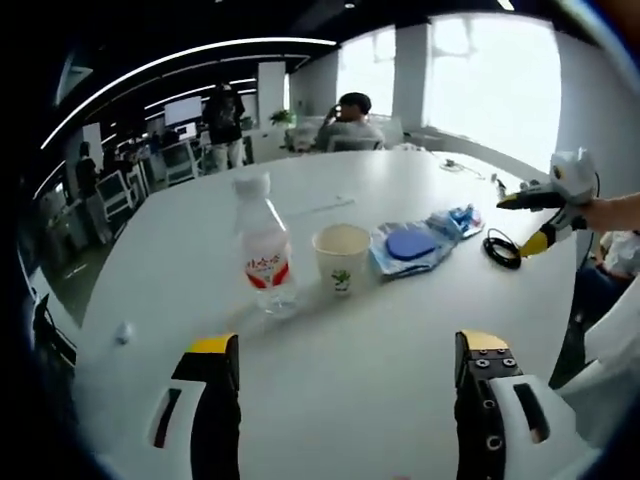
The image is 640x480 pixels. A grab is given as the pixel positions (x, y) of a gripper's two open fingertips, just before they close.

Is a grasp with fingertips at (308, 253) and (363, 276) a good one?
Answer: Yes

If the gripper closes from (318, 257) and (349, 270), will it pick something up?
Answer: No

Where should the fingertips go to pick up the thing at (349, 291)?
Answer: [[307, 255], [375, 257]]

